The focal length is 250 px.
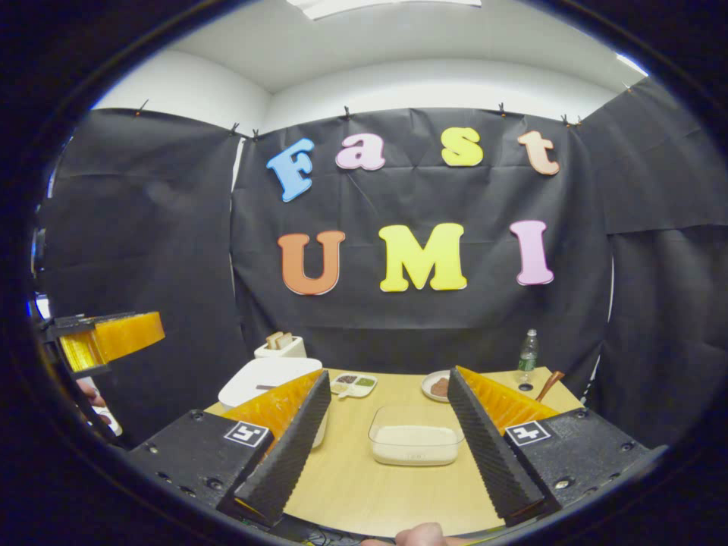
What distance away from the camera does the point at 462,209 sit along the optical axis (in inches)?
36.94

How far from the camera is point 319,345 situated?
3.379 ft

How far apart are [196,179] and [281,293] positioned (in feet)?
2.763

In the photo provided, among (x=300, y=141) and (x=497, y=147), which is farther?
(x=300, y=141)

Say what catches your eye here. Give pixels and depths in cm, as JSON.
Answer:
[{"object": "rice tub", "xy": [415, 444], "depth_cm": 43.2}]

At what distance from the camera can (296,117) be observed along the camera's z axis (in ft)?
3.715

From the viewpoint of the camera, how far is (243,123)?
104.5 centimetres

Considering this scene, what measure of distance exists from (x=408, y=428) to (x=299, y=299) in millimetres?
754

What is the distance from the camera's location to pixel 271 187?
3.526ft

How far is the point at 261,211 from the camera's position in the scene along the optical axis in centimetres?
106.4

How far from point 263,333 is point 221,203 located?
2.434ft

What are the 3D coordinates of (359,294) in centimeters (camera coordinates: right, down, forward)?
(-1.8, 10.1, 100.5)

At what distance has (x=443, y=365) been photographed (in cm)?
90.7

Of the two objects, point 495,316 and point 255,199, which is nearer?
point 495,316

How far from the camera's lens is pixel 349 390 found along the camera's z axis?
73.7cm

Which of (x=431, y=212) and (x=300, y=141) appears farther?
(x=300, y=141)

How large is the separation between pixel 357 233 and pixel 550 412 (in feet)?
3.254

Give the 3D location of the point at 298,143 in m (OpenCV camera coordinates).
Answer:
(-0.356, -0.757, 1.067)
